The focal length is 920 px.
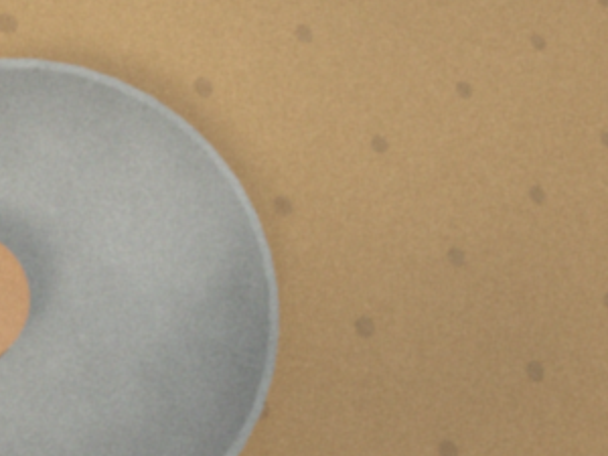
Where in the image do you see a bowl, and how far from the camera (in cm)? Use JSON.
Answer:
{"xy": [96, 347], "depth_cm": 29.0}

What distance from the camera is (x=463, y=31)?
40.9 cm

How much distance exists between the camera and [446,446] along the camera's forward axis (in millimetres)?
343

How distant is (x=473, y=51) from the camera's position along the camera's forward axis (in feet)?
1.34

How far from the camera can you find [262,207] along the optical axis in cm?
33.8

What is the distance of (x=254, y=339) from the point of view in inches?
11.34

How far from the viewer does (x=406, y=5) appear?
0.40 meters
